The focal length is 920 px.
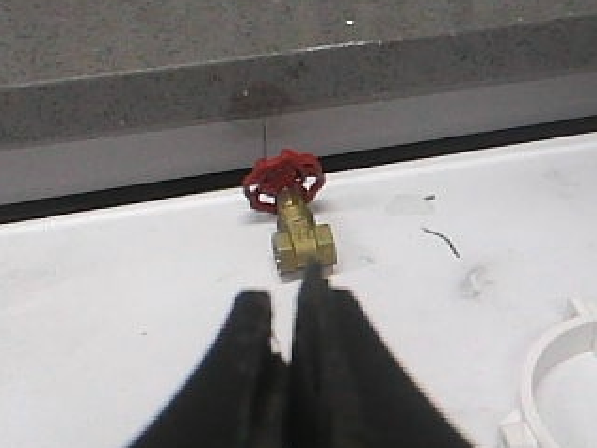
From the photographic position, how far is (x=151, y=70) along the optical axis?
0.552m

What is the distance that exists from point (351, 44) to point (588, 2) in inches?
6.57

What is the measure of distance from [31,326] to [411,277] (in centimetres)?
21.4

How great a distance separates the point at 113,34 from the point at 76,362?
0.219 metres

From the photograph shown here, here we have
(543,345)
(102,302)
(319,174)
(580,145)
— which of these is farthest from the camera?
(580,145)

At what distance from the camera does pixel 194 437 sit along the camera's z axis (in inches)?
3.38

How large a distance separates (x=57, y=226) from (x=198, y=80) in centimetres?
13.1

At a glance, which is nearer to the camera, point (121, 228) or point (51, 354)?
point (51, 354)

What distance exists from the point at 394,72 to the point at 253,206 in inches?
4.93

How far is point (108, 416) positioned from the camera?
0.462 metres

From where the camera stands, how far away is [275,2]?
0.625 m

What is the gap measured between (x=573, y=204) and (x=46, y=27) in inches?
14.23

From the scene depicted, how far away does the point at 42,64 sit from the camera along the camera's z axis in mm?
561

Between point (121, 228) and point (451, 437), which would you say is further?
point (121, 228)

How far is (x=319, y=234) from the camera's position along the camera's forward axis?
53.2cm

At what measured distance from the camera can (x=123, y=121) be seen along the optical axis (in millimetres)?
570

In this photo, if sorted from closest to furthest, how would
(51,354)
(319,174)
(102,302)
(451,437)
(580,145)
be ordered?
(451,437) < (51,354) < (102,302) < (319,174) < (580,145)

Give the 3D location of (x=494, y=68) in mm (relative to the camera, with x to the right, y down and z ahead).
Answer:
(129, -102, 601)

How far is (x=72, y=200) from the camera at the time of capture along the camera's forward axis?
612 mm

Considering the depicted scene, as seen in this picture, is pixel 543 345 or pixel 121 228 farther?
pixel 121 228

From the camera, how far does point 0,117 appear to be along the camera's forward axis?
1.805ft

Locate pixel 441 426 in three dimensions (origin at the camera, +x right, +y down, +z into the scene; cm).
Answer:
(1.3, 1.9, 8.8)

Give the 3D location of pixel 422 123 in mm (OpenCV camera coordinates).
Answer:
(85, -69, 627)
